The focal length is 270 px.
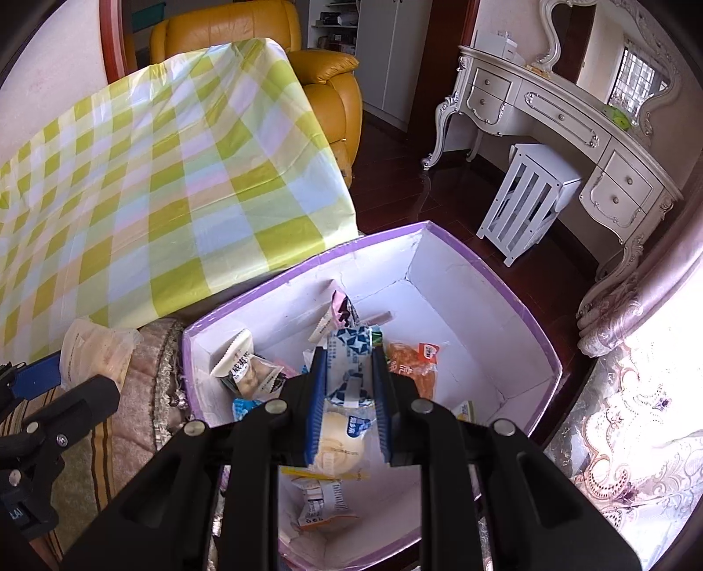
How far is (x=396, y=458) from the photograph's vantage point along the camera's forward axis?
65 millimetres

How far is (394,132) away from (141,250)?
1956mm

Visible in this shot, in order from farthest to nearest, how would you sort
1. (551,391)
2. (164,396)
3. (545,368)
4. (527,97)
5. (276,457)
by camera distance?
(527,97) > (545,368) > (551,391) > (164,396) > (276,457)

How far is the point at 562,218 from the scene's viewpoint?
1.214m

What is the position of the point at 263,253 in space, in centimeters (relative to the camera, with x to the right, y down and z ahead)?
(-7.8, -3.2, 23.3)

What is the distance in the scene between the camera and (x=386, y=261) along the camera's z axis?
334mm

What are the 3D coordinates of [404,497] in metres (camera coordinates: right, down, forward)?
(0.058, 0.224, 0.225)

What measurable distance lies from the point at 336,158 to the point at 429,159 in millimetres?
681

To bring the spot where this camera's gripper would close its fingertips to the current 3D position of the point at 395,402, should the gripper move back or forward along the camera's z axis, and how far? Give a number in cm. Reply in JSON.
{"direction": "back", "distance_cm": 4.9}

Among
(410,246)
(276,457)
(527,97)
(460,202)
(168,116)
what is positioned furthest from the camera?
(460,202)

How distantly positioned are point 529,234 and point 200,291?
1.128m

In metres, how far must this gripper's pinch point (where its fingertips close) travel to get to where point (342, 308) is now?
0.153

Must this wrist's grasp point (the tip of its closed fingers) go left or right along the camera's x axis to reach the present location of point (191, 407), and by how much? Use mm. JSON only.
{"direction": "left", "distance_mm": 125}

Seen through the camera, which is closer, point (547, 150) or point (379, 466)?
point (379, 466)

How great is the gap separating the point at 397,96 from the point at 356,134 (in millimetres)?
968

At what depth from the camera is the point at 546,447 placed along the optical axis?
0.578m

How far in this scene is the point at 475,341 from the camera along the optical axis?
32.7 centimetres

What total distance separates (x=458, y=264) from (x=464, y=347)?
0.391ft

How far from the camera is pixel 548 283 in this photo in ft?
3.480

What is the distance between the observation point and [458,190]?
138.7cm

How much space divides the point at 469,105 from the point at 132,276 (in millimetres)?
1422

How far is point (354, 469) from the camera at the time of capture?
0.229 m

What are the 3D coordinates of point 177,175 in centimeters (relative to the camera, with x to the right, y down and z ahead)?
(-24.1, -16.0, 29.9)

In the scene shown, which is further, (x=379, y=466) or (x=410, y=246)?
(x=410, y=246)

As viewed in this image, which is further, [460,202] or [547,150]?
[460,202]

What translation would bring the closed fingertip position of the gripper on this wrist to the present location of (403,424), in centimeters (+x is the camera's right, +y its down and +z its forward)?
(1.5, 0.4, -5.6)

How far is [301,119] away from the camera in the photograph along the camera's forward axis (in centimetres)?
26.5
